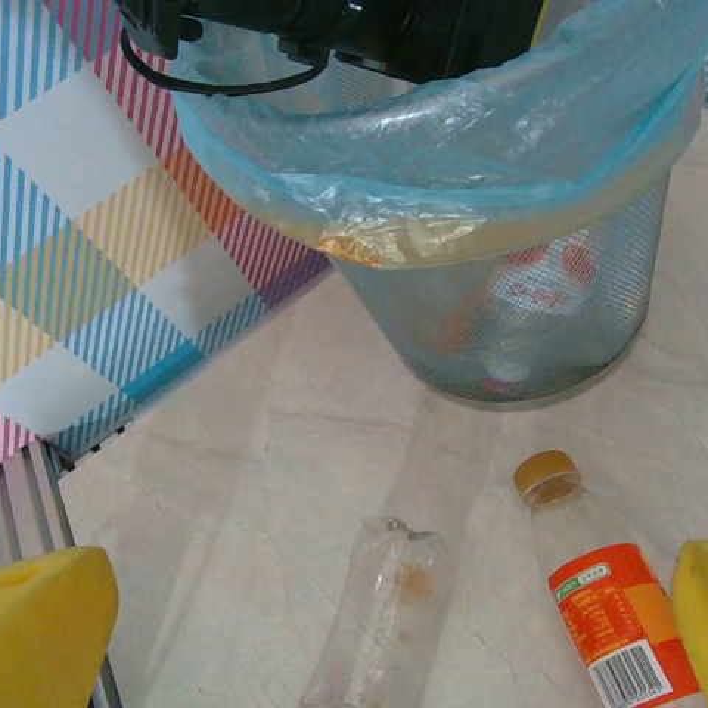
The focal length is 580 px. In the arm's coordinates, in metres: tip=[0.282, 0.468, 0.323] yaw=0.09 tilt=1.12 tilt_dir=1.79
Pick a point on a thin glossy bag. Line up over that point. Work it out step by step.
Thin glossy bag: at (508, 140)
Going straight down, the gripper lands: below the image
Gap right in the image ~ 0.037 m
Gap up in the image ~ 0.167 m
Image right, in the arm's axes = (cos(yaw), sin(yaw)) = (cos(0.09), sin(0.09)) = (0.996, 0.090)
Image up, in the arm's axes = (-sin(yaw), cos(yaw)) = (-0.090, 0.996)
Move = gap right * image right + gap up * image up = 0.037 * (0.996, 0.090) + 0.167 * (-0.090, 0.996) = (0.022, 0.170) m
Target = tip + move = (0.282, 0.468) + (0.022, 0.170) = (0.304, 0.638) m
Distance to move = sqrt(0.022**2 + 0.170**2) = 0.171 m
Already lined up (within 0.02 m)? 0.171 >= 0.02, so no
